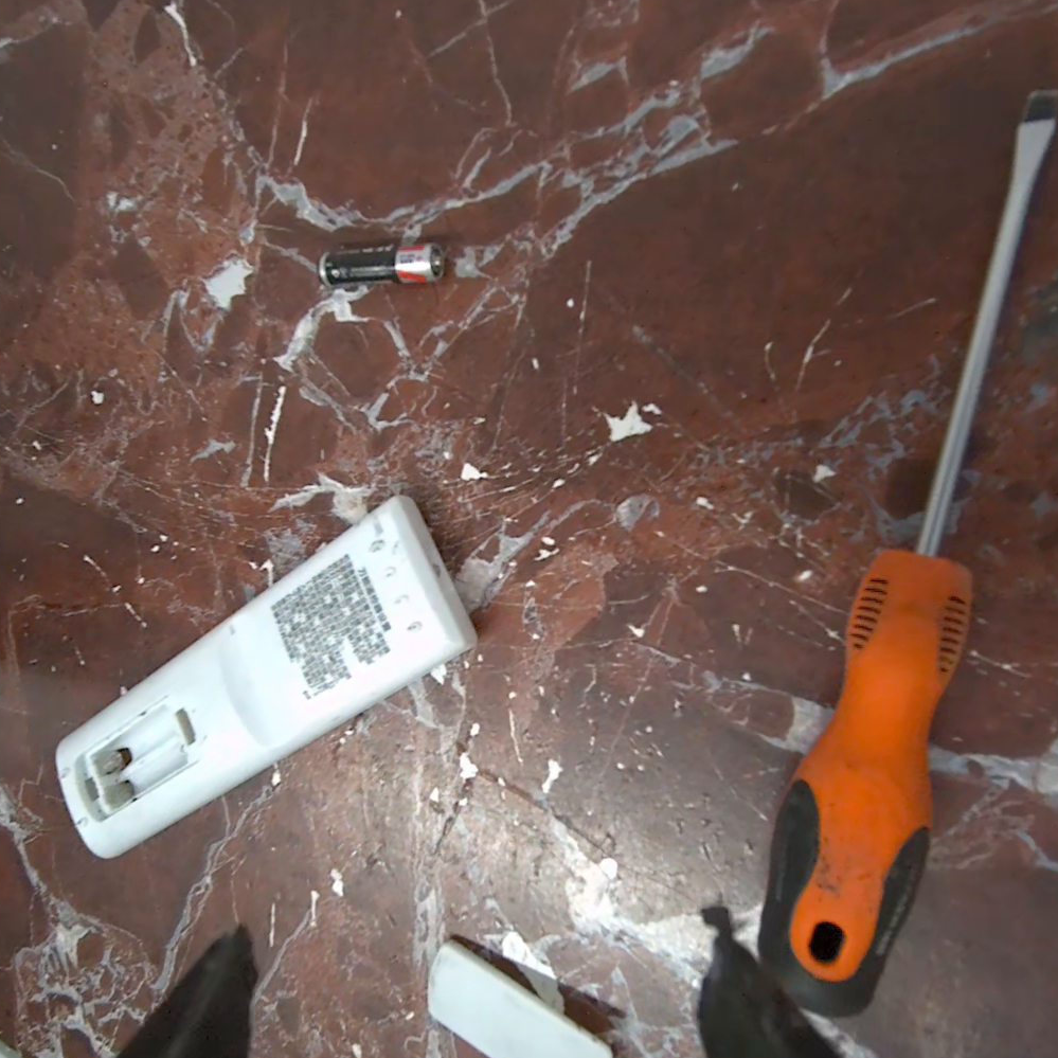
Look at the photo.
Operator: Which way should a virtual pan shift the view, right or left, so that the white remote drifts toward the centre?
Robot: Left
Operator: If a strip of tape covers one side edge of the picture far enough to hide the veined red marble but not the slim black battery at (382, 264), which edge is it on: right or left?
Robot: Right
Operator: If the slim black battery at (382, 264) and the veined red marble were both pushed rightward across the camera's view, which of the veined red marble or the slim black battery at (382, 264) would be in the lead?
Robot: The veined red marble
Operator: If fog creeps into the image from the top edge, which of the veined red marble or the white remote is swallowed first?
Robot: The veined red marble
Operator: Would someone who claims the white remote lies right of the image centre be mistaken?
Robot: Yes
